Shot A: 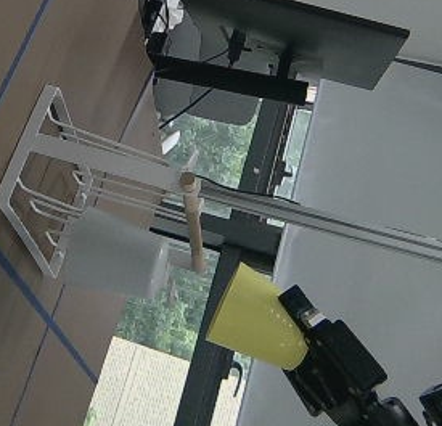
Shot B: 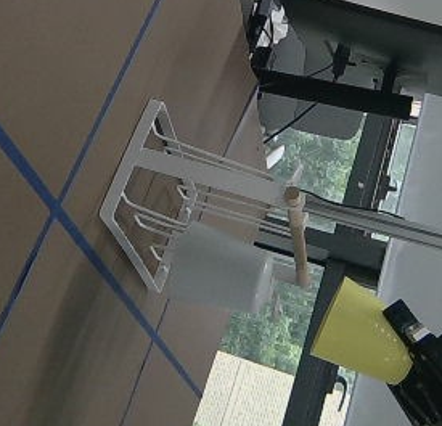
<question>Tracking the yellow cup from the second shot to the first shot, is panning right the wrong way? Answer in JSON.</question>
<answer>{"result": "yes"}</answer>
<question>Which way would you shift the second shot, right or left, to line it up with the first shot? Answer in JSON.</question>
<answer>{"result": "left"}</answer>
